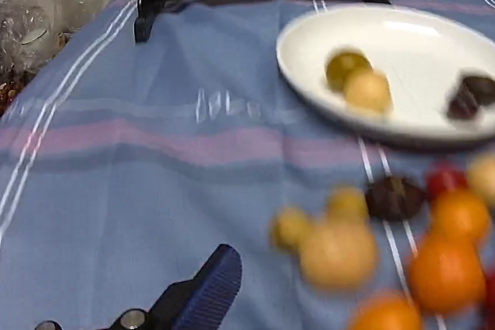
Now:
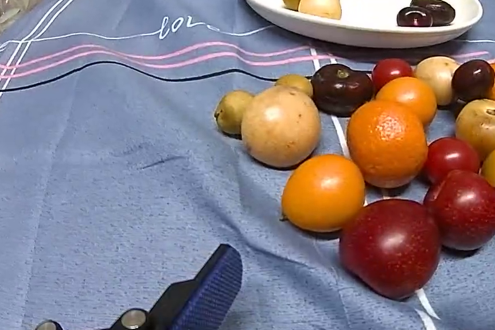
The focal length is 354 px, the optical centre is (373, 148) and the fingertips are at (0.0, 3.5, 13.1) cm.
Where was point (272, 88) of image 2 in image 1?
[328, 213]
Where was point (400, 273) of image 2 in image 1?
out of view
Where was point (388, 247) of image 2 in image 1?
out of view
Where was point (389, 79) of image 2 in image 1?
[443, 193]
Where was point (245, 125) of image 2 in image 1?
[304, 258]
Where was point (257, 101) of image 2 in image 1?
[316, 236]
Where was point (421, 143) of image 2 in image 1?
[478, 282]
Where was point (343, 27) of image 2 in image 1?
[394, 124]
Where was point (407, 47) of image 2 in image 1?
[457, 142]
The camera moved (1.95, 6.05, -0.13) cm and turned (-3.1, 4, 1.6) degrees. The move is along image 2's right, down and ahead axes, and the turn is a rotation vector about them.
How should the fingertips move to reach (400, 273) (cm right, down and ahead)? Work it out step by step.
Same point in image 1: out of view, so can't triangulate
Depth ≈ 12.7 cm
Right of the camera ≈ 1.0 cm
Down from the camera ≈ 4.7 cm
From the fingertips = (right, down, depth) - fingertips = (1.0, 4.7, 12.7) - (0.0, 3.5, 13.1) = (1.0, 1.2, -0.4) cm
Would the fingertips close on that exact spot? maybe
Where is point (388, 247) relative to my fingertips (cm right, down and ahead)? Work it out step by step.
Same point in image 1: out of view, so can't triangulate
Depth ≈ 12.9 cm
Right of the camera = (x - centre x) * depth / focal length = (388 - 373) * 12.9 / 354 = 0.5 cm
Down from the camera = (y - centre y) * depth / focal length = (247 - 148) * 12.9 / 354 = 3.6 cm
From the fingertips = (right, down, depth) - fingertips = (0.5, 3.6, 12.9) - (0.0, 3.5, 13.1) = (0.5, 0.1, -0.2) cm
Would the fingertips close on that exact spot? yes
